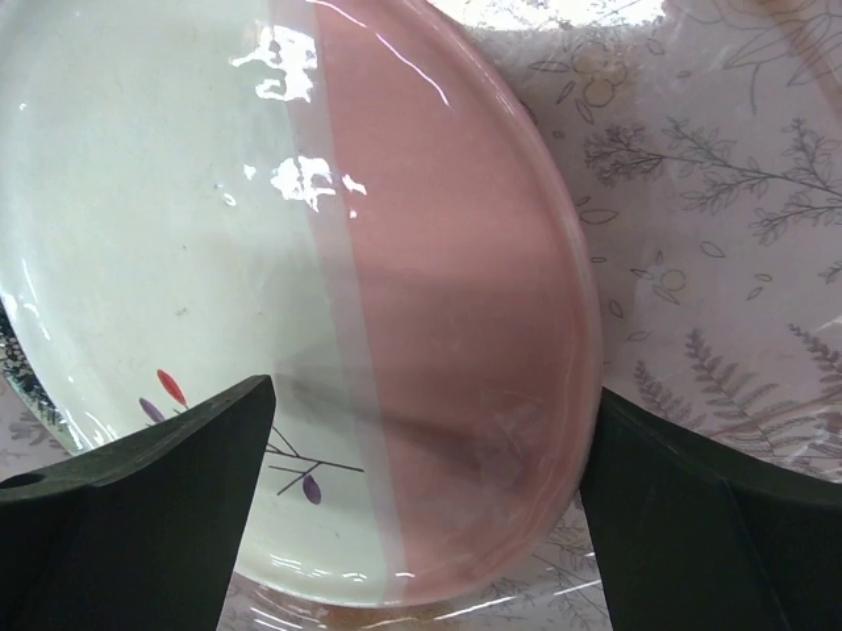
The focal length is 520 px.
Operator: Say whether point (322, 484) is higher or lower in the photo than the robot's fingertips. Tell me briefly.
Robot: In the photo, point (322, 484) appears lower than the robot's fingertips.
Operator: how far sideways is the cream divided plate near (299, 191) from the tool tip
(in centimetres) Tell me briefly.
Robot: Probably 3 cm to the left.
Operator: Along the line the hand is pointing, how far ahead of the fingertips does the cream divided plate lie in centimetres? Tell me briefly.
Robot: Roughly 3 cm ahead of the tips.
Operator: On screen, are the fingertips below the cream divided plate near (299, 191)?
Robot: Yes.
